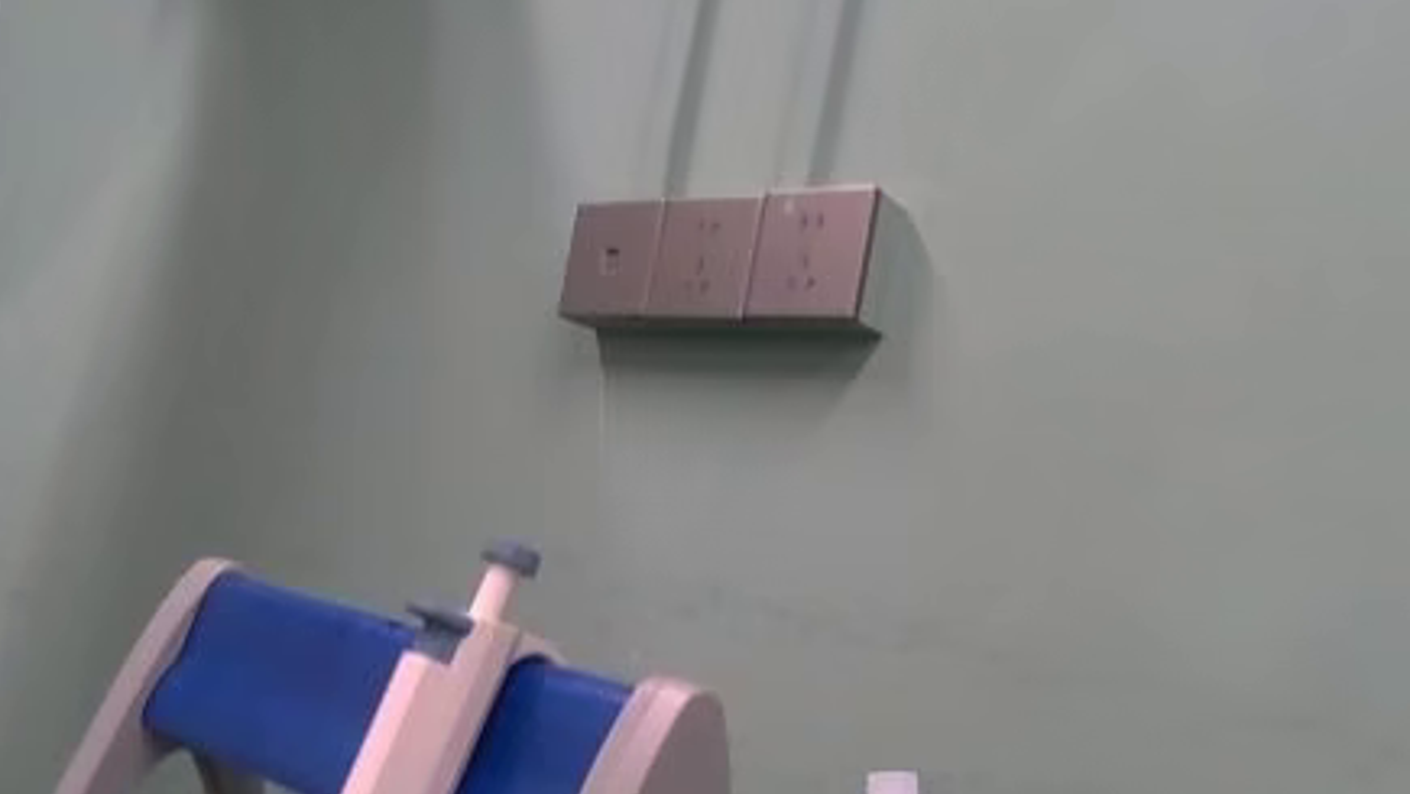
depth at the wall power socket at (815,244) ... 81 centimetres
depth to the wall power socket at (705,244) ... 87 centimetres
